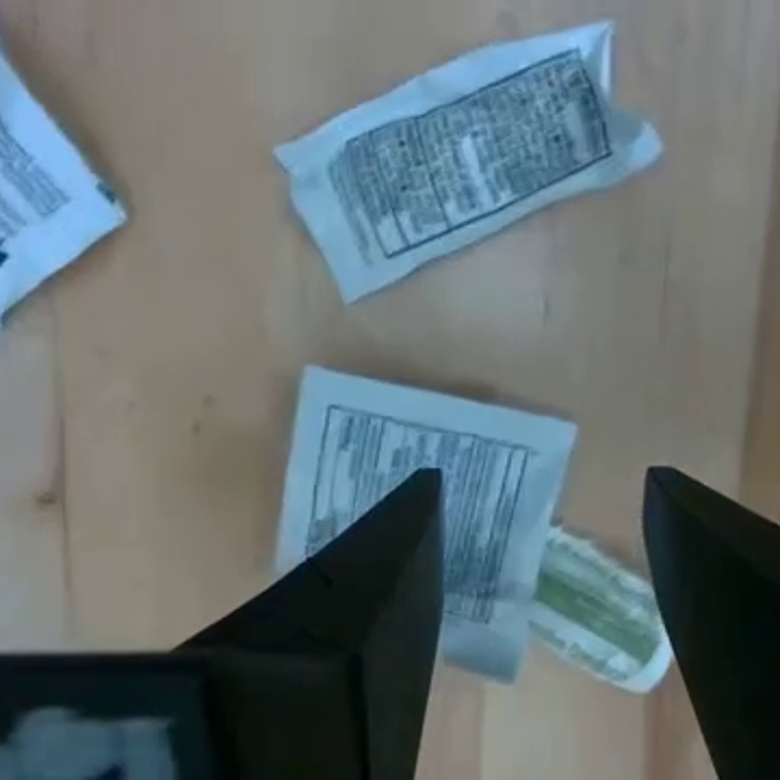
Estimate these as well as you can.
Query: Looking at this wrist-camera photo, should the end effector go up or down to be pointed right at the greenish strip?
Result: down
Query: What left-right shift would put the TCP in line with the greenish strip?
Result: right by 9 mm
